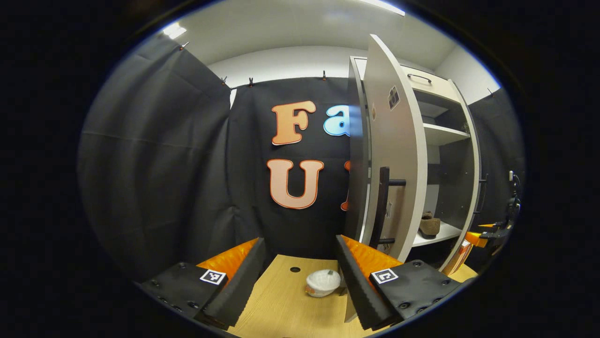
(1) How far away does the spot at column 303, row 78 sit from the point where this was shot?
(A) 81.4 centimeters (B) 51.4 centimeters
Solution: A
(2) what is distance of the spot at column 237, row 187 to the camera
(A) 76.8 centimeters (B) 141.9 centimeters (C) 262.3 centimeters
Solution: A
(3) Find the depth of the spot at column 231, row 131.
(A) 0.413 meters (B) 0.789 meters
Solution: B
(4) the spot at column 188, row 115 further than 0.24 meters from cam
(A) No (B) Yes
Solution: B
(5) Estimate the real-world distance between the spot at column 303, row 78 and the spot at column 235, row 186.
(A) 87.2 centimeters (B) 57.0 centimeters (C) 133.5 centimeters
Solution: A
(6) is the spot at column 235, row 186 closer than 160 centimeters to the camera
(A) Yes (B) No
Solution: A
